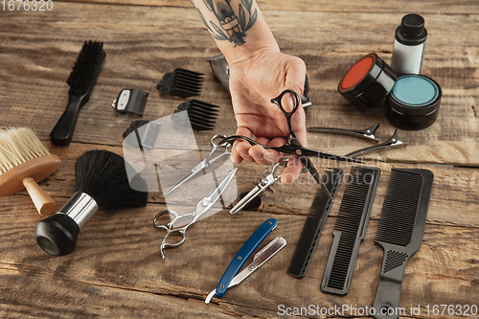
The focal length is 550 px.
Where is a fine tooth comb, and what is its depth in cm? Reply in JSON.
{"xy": [399, 234], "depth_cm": 70.4}
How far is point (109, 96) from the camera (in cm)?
91.5
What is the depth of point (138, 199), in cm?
75.4
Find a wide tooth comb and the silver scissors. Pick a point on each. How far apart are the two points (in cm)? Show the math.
Wide tooth comb: pixel (350, 229), depth ≈ 71.6 cm
Silver scissors: pixel (191, 216), depth ≈ 74.5 cm
Difference across the image ≈ 21.0 cm
Depth difference = 74.5 − 71.6 = 2.9 cm
Straight-line distance = √(difference across the image² + depth difference²) = √(21.0² + 2.9²) = 21.2 cm
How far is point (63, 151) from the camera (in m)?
0.84
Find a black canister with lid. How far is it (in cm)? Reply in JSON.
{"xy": [409, 45], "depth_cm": 79.8}
